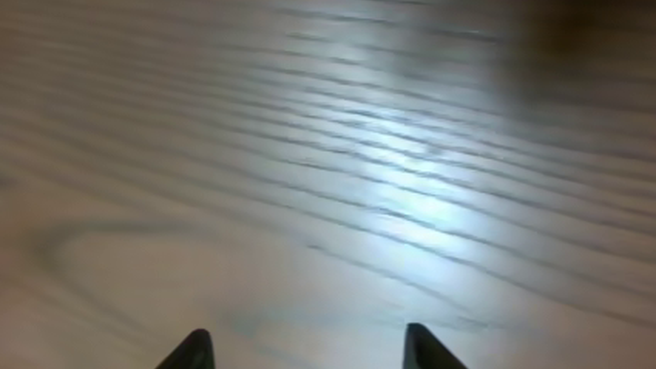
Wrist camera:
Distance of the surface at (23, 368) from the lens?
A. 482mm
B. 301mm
B
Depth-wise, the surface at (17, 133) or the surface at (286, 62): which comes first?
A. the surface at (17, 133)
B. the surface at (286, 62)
B
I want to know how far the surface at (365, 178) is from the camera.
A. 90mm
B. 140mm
B
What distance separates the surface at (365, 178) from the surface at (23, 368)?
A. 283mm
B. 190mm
A
